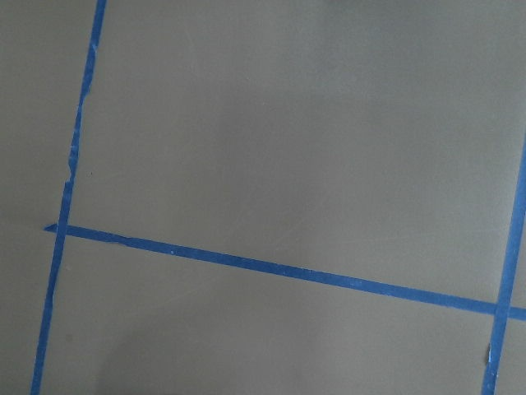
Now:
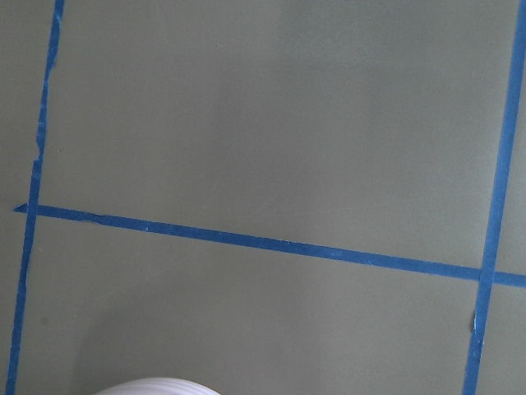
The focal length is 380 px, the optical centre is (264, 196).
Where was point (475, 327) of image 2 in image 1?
[489, 360]
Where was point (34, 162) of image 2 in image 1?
[66, 184]
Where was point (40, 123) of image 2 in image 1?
[73, 147]
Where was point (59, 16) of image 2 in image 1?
[95, 45]
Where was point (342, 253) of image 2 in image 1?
[361, 283]
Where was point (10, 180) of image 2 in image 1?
[41, 200]
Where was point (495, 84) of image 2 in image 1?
[514, 125]
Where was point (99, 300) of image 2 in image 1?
[124, 320]
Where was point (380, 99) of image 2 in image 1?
[403, 136]
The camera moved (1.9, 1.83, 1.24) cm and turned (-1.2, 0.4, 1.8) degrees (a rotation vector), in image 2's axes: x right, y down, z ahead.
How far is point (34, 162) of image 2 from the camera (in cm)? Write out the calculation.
Same point in image 1: (66, 184)
Lens distortion: small
Without the rotation = (66, 184) rotated by (1.2, -0.4, -1.8) degrees = (62, 182)
Parallax in x = 62 - 34 = 28 px
Pixels from centre = 62 - 264 = -202 px
Depth = (focal length * move right - pixels from centre * move ahead) / parallax = (380 * 1.9 - (-202) * 1.24) / 28 = (722 - (-250.48)) / 28 = 972.48 / 28 = 34.7 cm
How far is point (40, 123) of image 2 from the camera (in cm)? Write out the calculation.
Same point in image 1: (73, 147)
Lens distortion: small
Without the rotation = (73, 147) rotated by (1.2, -0.4, -1.8) degrees = (68, 145)
Parallax in x = 68 - 40 = 28 px
Pixels from centre = 68 - 264 = -196 px
Depth = (focal length * move right - pixels from centre * move ahead) / parallax = (380 * 1.9 - (-196) * 1.24) / 28 = (722 - (-243.04)) / 28 = 965.04 / 28 = 34.5 cm
